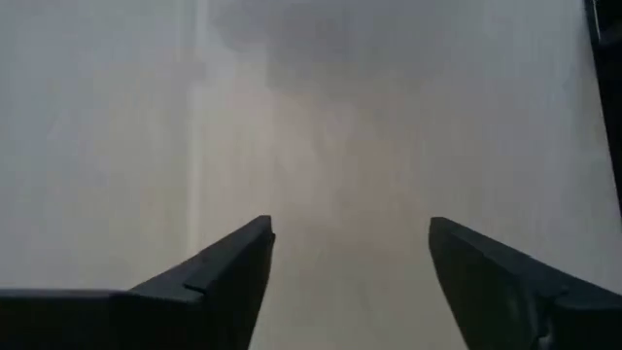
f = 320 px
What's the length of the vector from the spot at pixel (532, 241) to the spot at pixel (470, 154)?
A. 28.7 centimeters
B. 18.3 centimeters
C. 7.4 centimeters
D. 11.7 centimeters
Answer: C.
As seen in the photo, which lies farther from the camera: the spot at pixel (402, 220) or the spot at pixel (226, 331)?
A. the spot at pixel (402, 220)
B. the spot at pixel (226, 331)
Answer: A.
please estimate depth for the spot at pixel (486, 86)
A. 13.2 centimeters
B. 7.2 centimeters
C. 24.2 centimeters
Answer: C.
